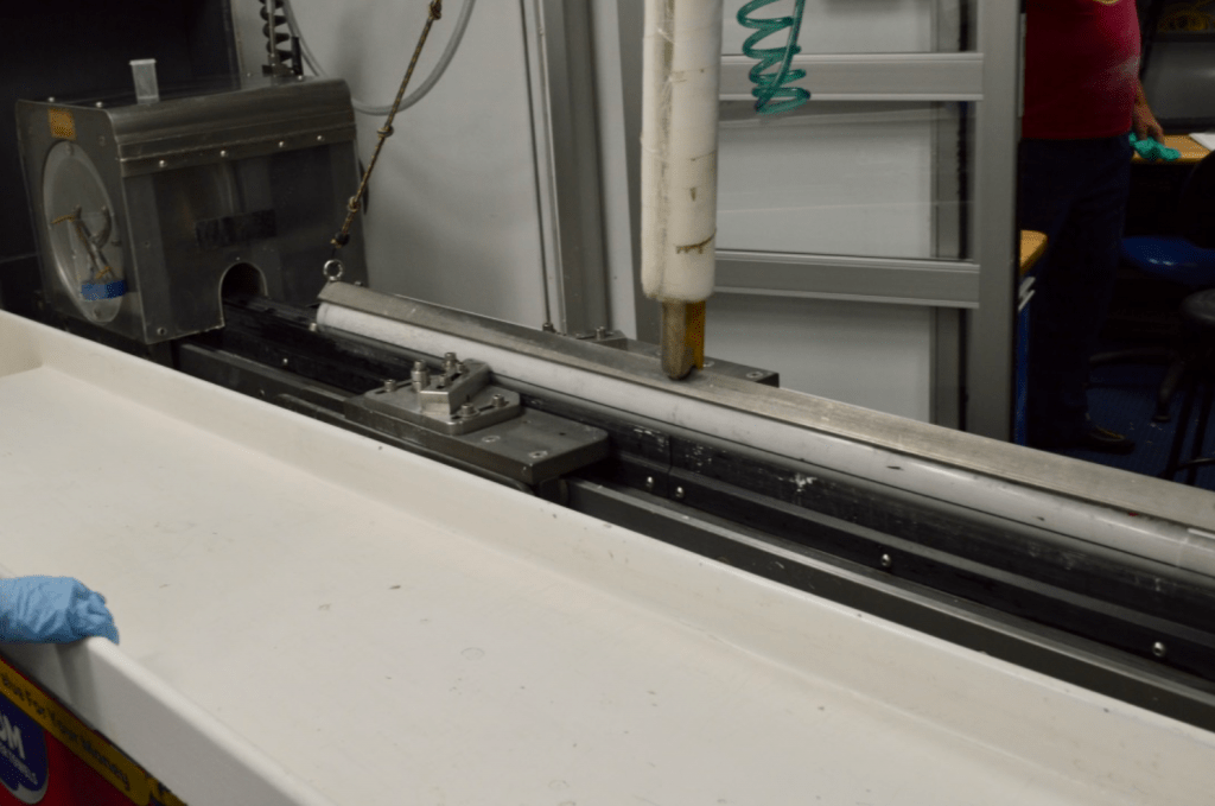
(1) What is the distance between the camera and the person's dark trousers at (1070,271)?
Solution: Approximately 483 centimeters.
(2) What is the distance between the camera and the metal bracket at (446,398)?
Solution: Approximately 306 centimeters.
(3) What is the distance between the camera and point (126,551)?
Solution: Approximately 299 centimeters.
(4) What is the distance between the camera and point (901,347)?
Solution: Approximately 426 centimeters.
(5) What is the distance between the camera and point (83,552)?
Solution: Approximately 299 centimeters.
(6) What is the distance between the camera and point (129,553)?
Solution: Approximately 298 centimeters.
